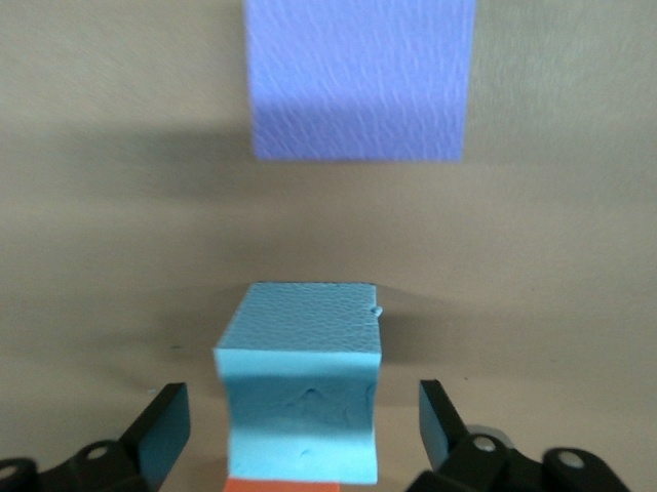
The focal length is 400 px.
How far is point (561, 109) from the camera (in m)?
0.161
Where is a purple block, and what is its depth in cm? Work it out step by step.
Location: (359, 76)
Edges: (248, 80), (468, 80)
Size in the image = 468 - 248 = 220 px
Real size ≈ 7.1 cm
Distance from the camera = focal length · real size / size in the image = 400 · 7.1 / 220 = 12.9 cm
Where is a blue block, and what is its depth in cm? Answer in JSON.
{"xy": [301, 394], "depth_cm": 14.2}
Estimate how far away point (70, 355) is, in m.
0.221
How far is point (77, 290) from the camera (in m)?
0.207
